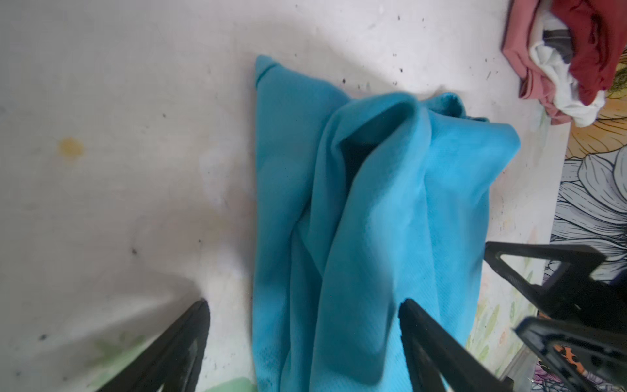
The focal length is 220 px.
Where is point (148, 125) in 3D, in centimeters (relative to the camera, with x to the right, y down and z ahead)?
(-5.8, -2.2, 8.1)

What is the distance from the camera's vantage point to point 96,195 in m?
0.077

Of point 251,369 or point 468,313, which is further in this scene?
point 468,313

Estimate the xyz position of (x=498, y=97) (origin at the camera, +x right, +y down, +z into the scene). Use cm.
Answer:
(20.1, -8.9, 22.9)

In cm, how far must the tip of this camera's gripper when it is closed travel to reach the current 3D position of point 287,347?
2.9

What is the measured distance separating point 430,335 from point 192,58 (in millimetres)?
128

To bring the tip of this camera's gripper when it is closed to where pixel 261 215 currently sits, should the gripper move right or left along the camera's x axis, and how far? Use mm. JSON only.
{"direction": "left", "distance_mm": 19}

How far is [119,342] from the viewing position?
0.086 metres

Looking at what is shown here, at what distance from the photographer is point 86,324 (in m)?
0.080

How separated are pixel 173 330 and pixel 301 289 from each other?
0.157ft

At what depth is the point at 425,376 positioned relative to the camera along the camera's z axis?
0.081m

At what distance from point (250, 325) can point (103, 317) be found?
0.061 metres

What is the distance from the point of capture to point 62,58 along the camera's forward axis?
0.224 feet

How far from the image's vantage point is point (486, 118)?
210 mm

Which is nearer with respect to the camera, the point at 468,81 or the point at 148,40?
the point at 148,40

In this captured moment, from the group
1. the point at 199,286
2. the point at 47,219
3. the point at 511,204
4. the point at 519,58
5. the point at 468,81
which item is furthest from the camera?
the point at 511,204

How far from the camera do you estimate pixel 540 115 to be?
11.99 inches

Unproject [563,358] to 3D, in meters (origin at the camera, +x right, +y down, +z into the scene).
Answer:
(0.148, 0.091, 0.126)

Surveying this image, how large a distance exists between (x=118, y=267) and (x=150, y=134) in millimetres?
49

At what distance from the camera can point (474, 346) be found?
29.5 centimetres

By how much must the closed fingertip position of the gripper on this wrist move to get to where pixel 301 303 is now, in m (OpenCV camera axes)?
(-0.001, -0.004, 0.002)

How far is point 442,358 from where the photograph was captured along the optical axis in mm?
70

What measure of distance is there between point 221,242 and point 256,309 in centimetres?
3.5

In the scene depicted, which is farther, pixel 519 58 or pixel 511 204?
pixel 511 204

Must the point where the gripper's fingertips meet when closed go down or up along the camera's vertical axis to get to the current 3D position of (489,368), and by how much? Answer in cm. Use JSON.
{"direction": "down", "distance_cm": 21.0}

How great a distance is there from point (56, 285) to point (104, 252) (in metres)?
0.016

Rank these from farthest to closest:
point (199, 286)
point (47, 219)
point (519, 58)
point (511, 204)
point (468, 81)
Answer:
point (511, 204)
point (519, 58)
point (468, 81)
point (199, 286)
point (47, 219)
